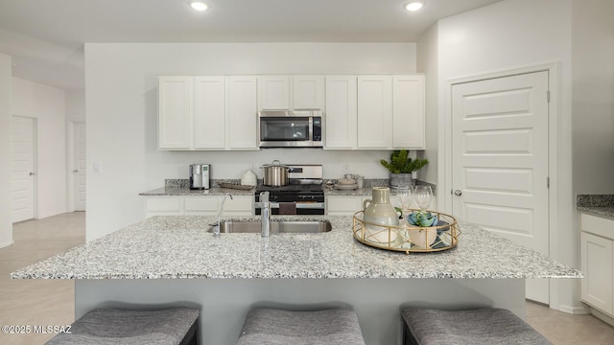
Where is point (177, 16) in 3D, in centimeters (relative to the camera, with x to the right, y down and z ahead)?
(-130, -156, 314)

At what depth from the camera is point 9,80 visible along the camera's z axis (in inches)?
168

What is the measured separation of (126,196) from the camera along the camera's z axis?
392 cm

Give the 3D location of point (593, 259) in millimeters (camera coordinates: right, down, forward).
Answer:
(2166, 657, 2371)

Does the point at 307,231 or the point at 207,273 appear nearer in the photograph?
the point at 207,273

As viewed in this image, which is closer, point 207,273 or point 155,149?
point 207,273

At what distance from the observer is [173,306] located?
4.41ft

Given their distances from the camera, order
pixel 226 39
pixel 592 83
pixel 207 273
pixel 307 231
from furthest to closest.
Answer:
pixel 226 39, pixel 592 83, pixel 307 231, pixel 207 273

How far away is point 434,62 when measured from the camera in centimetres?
332

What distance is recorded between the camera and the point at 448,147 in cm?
315

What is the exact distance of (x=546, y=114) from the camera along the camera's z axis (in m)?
2.60

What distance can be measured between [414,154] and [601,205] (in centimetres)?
176

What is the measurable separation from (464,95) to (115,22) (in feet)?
11.9

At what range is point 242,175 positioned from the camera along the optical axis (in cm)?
389

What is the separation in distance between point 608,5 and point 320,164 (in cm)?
290

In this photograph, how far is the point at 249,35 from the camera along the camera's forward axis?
143 inches

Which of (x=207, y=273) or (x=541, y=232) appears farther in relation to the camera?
(x=541, y=232)

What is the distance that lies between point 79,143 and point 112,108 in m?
3.89

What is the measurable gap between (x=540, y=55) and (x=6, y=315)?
4842mm

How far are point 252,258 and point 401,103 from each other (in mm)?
2895

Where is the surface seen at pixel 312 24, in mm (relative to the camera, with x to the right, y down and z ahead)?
(56, -1574, 3328)

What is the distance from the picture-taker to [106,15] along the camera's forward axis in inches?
122

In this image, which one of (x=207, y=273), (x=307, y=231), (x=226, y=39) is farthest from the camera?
(x=226, y=39)
